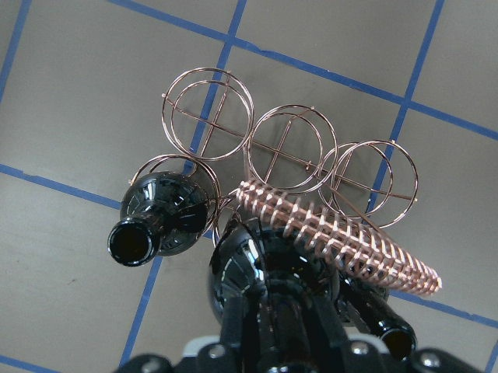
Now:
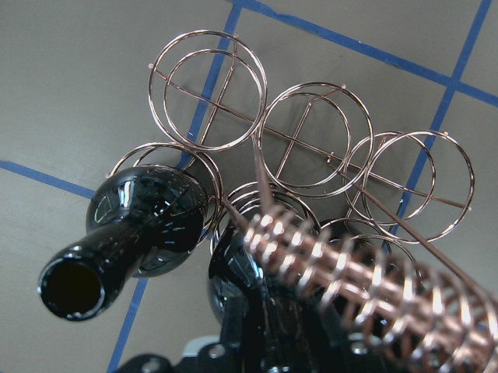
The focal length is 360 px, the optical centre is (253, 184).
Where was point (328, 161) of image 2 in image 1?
[307, 168]
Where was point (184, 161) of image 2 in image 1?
[186, 170]
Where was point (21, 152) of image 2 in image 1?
[47, 168]
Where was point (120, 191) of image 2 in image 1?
[145, 191]
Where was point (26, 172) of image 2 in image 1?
[51, 185]
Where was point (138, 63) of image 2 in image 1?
[147, 91]
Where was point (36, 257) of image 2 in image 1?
[59, 258]
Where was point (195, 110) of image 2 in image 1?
[195, 129]
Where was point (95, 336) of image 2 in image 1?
[110, 327]
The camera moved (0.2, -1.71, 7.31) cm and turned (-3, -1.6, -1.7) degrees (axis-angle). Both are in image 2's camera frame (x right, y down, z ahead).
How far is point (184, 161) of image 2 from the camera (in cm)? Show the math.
In image 1: (186, 170)
Lens distortion: small
Corrected for the turn = (186, 170) rotated by (3, 1.6, 1.7) degrees = (197, 149)
Shift in x = 197 − 184 = 13 px
Pixels from centre = 197 − 253 = -56 px
Depth = (focal length × move right − pixels from centre × move ahead) ÷ shift = (360 × 0.2 − (-56) × 7.31) ÷ 13 = (72 − (-409.36)) ÷ 13 = 481.36 ÷ 13 = 37.0 cm
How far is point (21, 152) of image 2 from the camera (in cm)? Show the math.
In image 1: (47, 168)
Lens distortion: small
Corrected for the turn = (47, 168) rotated by (3, 1.6, 1.7) degrees = (60, 144)
Shift in x = 60 − 21 = 39 px
Pixels from centre = 60 − 253 = -193 px
Depth = (focal length × move right − pixels from centre × move ahead) ÷ shift = (360 × 0.2 − (-193) × 7.31) ÷ 39 = (72 − (-1410.83)) ÷ 39 = 1482.83 ÷ 39 = 38.0 cm
